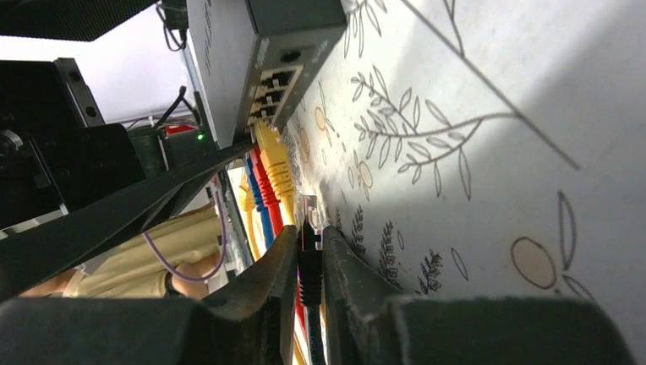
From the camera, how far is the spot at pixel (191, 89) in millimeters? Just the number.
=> 728
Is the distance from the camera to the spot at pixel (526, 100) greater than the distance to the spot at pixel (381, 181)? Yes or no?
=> No
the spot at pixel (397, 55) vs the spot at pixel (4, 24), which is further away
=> spot at pixel (4, 24)
